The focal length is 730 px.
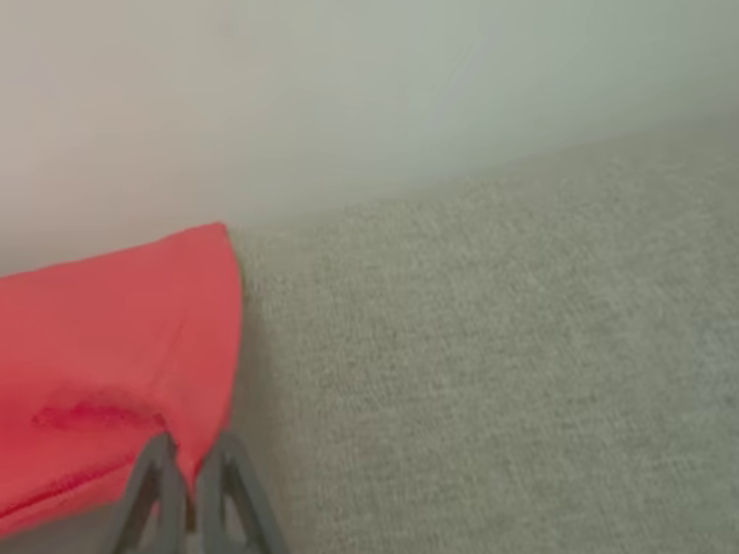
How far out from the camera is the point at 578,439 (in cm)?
16.8

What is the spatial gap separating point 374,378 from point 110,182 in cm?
23.4

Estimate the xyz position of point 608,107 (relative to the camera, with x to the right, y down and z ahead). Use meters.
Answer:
(0.109, -0.077, 0.394)

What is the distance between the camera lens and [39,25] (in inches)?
12.52

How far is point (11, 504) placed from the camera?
14.3 centimetres

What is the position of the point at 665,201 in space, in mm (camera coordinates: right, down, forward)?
(83, -20, 237)

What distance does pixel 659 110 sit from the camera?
39.9 cm

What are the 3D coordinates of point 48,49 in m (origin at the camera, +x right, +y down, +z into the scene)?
(-0.142, -0.101, 0.324)

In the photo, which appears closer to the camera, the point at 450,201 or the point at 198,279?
the point at 198,279

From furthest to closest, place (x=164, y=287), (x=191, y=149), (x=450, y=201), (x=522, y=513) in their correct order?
(x=191, y=149), (x=450, y=201), (x=164, y=287), (x=522, y=513)

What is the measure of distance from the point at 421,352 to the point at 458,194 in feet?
0.249

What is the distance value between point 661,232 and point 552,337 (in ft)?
0.175

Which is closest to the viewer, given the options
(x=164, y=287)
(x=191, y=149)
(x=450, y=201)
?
(x=164, y=287)

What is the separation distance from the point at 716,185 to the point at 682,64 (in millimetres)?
165

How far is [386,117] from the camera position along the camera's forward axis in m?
0.375

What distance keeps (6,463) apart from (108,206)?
239mm

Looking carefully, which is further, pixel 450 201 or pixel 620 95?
pixel 620 95

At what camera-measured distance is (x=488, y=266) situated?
0.221 meters

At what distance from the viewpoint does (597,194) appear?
0.245m

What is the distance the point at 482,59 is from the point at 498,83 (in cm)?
1.5

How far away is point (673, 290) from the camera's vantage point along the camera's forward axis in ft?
0.672

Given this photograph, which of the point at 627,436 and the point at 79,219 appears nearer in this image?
the point at 627,436

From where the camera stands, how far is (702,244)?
21.9cm
